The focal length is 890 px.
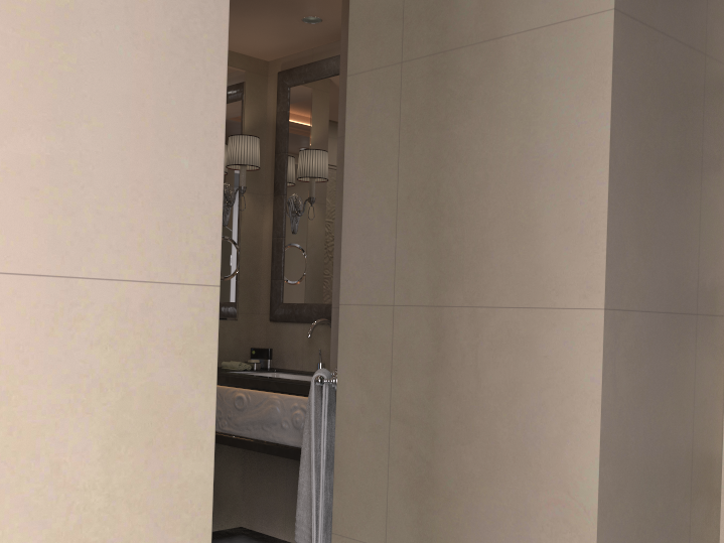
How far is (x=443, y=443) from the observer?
219 cm

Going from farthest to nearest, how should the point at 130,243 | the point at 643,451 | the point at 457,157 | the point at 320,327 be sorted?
the point at 320,327, the point at 457,157, the point at 643,451, the point at 130,243

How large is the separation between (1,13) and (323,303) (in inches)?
136

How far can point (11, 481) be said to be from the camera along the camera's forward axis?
3.23 feet

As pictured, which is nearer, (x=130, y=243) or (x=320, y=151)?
(x=130, y=243)

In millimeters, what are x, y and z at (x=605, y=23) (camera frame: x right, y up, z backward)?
(515, 524, -1961)

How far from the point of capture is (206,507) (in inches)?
46.3

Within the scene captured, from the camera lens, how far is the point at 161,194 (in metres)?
1.14

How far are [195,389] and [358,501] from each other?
1311mm

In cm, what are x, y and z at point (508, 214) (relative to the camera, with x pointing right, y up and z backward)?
(34, 13, -210)

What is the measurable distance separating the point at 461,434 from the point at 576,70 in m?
0.87

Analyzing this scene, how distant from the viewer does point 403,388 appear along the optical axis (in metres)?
2.29

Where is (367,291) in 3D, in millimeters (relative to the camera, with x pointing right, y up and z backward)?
(13, -55, -2403)

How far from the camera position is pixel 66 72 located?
105cm

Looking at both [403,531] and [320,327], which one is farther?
[320,327]

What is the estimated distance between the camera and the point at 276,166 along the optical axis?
4693mm

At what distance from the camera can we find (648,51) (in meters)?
2.05

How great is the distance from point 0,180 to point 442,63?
4.86 feet

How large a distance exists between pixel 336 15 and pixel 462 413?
2.49m

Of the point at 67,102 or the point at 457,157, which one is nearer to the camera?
the point at 67,102

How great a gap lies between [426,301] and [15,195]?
139 centimetres

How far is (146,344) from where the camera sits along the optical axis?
1.11 meters

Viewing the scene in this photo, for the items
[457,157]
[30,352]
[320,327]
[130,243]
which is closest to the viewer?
[30,352]
